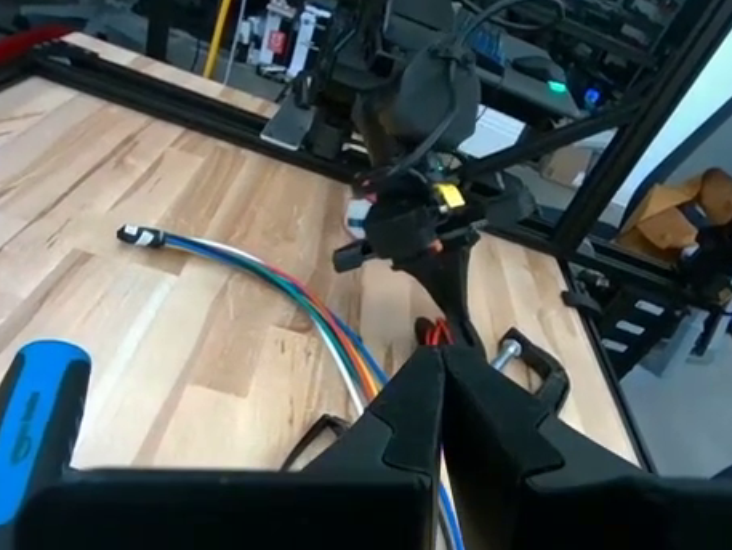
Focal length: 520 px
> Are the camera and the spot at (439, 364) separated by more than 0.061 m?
Yep
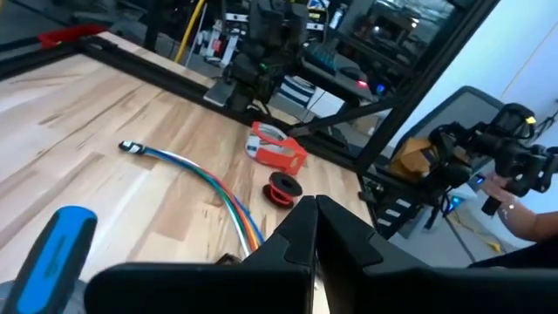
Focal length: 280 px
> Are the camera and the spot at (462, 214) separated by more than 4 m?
Nope
